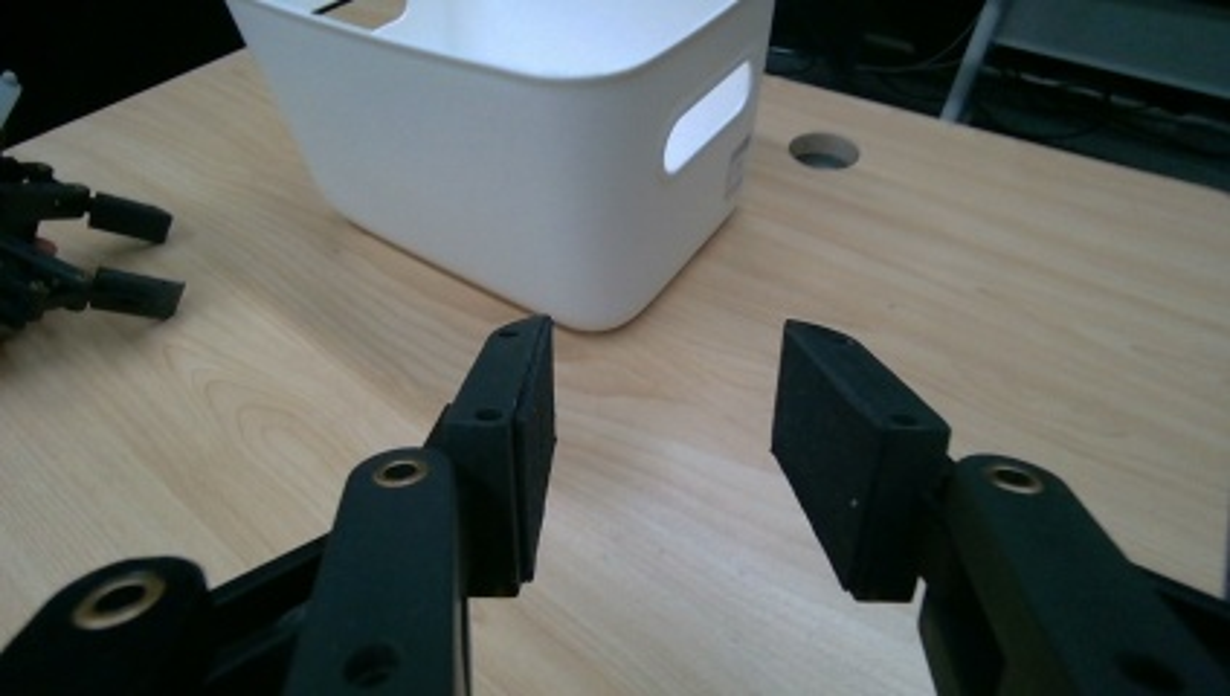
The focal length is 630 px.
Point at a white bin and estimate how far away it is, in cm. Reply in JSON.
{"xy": [523, 129], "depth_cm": 24.5}
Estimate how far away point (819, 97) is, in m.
0.499
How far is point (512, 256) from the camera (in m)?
0.315
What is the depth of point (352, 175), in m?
0.351
